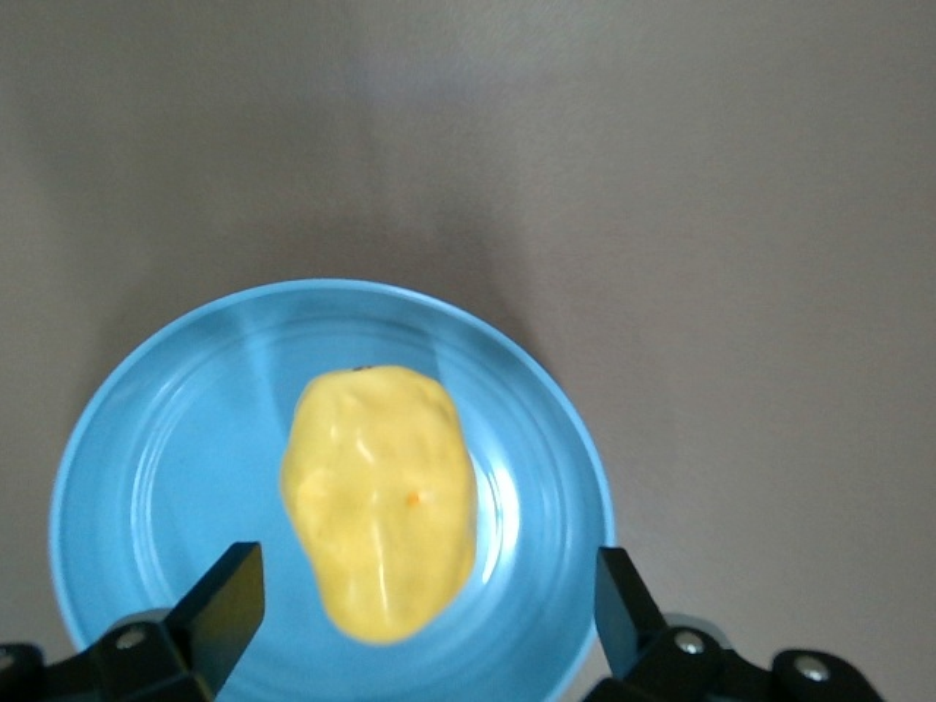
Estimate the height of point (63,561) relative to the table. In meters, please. 0.021 m.
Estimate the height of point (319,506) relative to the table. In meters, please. 0.058 m.
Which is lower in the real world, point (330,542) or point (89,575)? Point (89,575).
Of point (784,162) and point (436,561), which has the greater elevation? Point (436,561).
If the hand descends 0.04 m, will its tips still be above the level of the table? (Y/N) Y.
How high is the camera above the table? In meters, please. 0.213 m.
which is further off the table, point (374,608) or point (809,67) Point (374,608).
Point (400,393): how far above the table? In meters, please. 0.041 m.
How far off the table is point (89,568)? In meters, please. 0.016 m.
